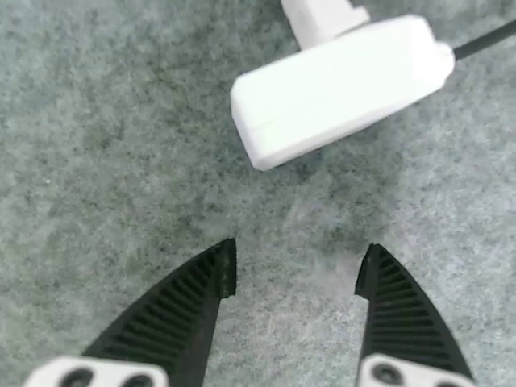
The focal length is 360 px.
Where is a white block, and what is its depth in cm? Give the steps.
Location: (338, 85)
Edge pixels: (324, 43), (361, 129)
Size in pixels = √((361 − 324)² + (129 − 43)²) = 94 px
Real size ≈ 2.1 cm
Distance from the camera = focal length × real size / size in pixels = 360 × 2.1 / 94 = 8.0 cm
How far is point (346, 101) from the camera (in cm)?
8.2
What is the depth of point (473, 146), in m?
0.120
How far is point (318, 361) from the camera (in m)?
0.142
